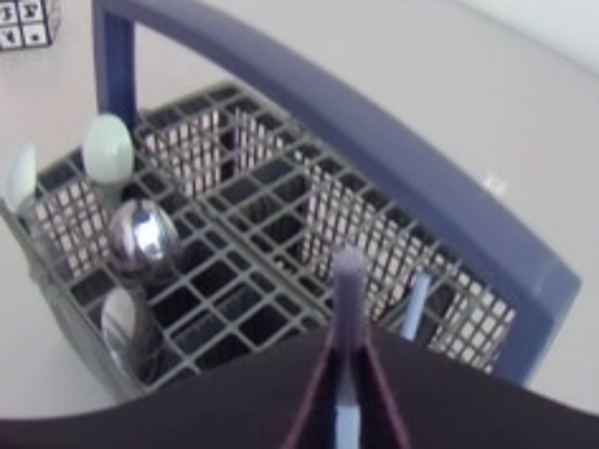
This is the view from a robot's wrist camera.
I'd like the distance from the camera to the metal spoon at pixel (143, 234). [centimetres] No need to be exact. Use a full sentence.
From the lens, the metal spoon at pixel (143, 234) is about 22 centimeters away.
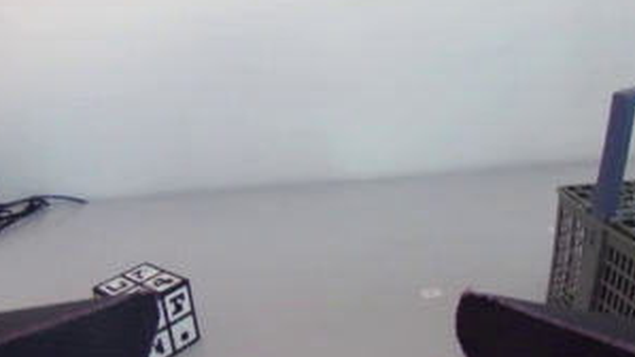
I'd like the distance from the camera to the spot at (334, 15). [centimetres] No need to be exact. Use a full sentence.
From the lens, the spot at (334, 15) is about 75 centimeters away.
